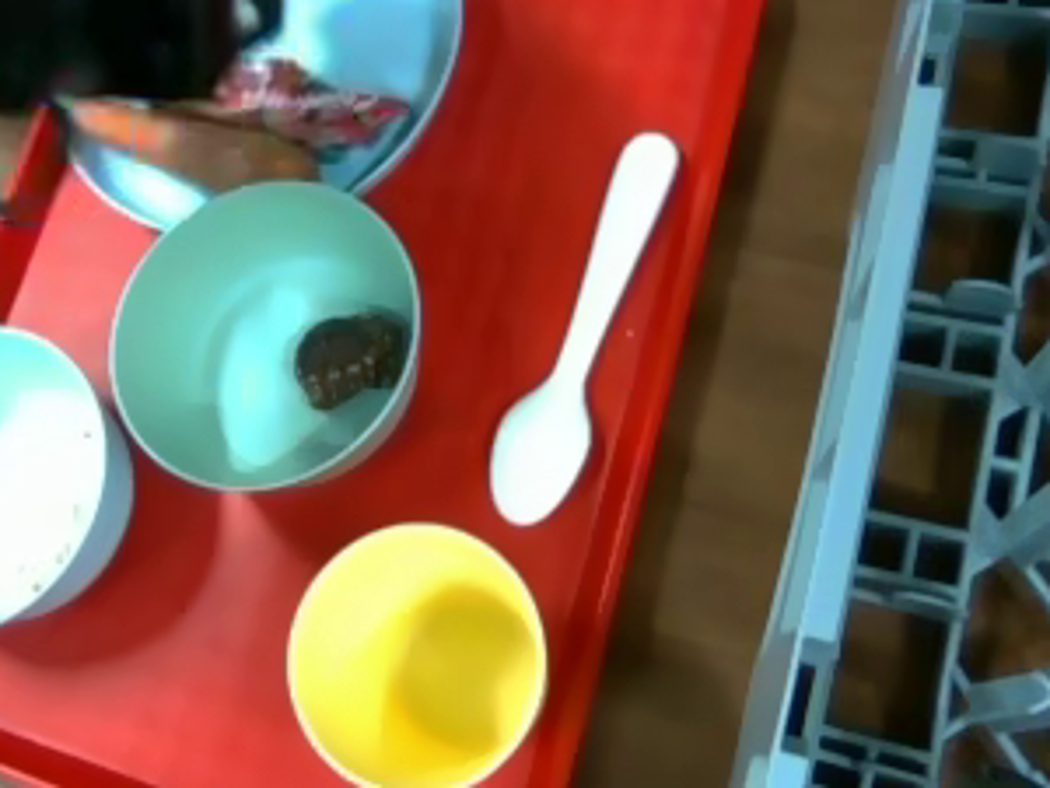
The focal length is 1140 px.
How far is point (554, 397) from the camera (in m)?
0.42
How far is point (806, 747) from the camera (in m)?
0.28
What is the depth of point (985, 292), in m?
0.37
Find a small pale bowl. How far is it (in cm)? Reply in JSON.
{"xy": [281, 260], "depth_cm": 44.7}
